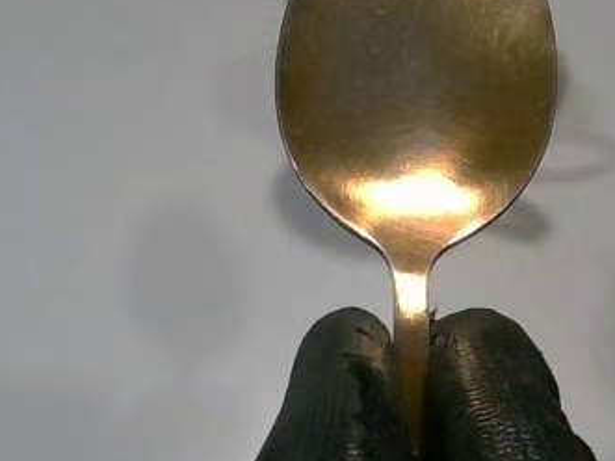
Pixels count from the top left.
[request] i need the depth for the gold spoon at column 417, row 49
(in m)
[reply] 0.120 metres
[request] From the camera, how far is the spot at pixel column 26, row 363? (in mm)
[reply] 240 millimetres
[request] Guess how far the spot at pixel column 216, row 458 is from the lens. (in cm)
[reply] 20.7 centimetres
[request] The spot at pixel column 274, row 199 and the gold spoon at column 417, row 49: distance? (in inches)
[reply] 7.1 inches
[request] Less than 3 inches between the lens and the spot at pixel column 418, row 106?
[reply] No
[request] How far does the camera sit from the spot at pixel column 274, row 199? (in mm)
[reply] 297 millimetres
